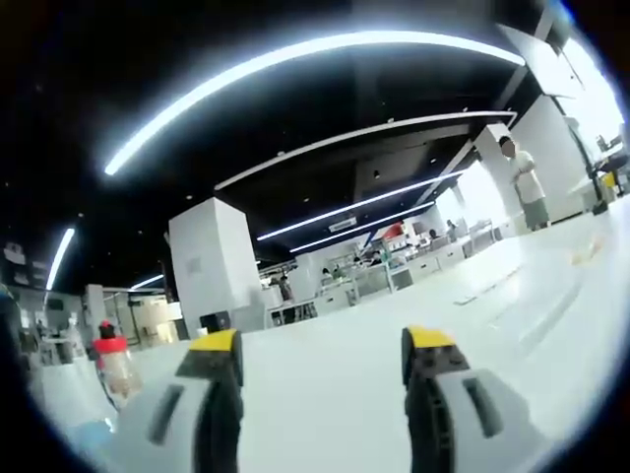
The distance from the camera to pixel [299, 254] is 4.98 meters.
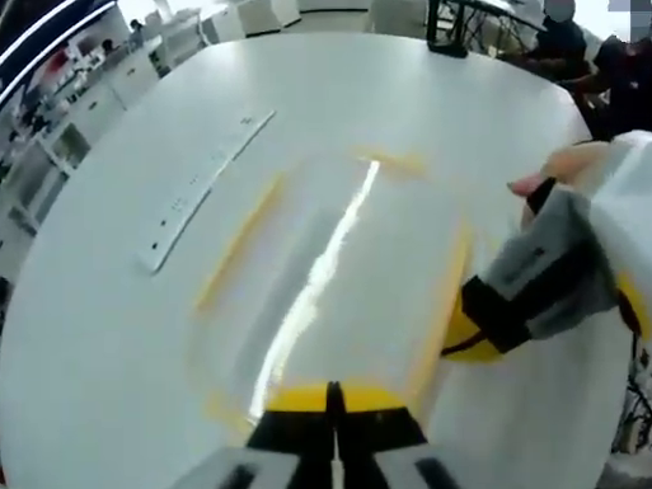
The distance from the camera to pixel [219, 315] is 0.23 meters.
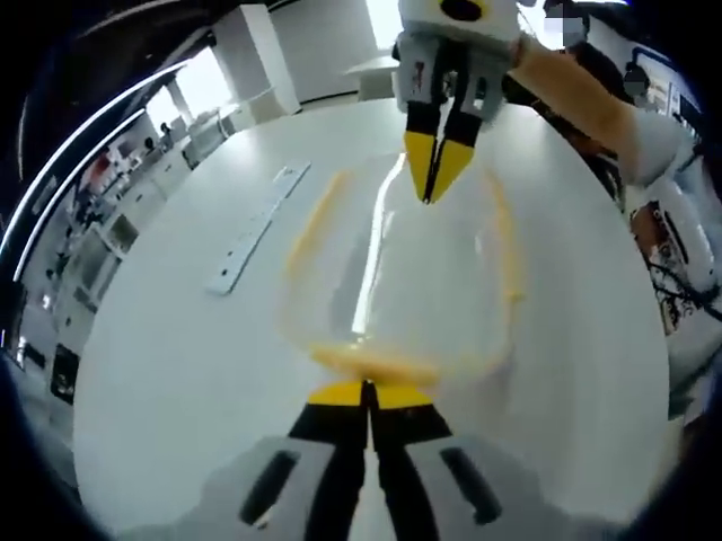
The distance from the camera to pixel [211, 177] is 0.53 meters.
